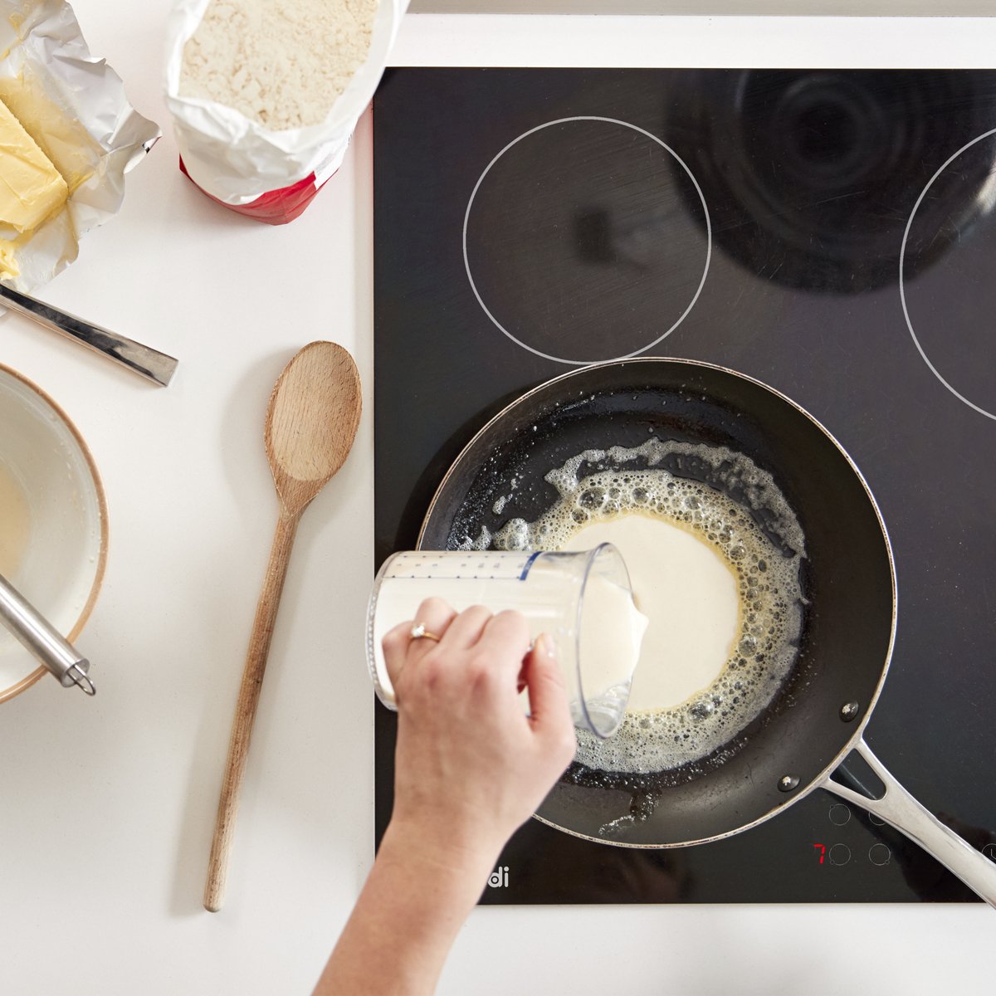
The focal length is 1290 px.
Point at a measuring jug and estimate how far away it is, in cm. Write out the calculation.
Pixel: (546, 607)
Endpoints: (374, 581), (639, 641)
Size in the image = √((639 − 374)² + (641 − 581)²) = 272 px
Physical size ≈ 14.6 cm
Depth = focal length × physical size / size in the image = 1290 × 14.6 / 272 = 69.2 cm
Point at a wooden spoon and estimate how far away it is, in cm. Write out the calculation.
Pixel: (295, 478)
Endpoints: (208, 908), (328, 343)
Size in the image = √((328 − 208)² + (908 − 343)²) = 578 px
Physical size ≈ 35.9 cm
Depth = focal length × physical size / size in the image = 1290 × 35.9 / 578 = 80.1 cm
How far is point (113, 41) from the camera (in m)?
0.819
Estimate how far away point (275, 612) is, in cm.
79.1
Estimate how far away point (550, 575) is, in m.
0.694
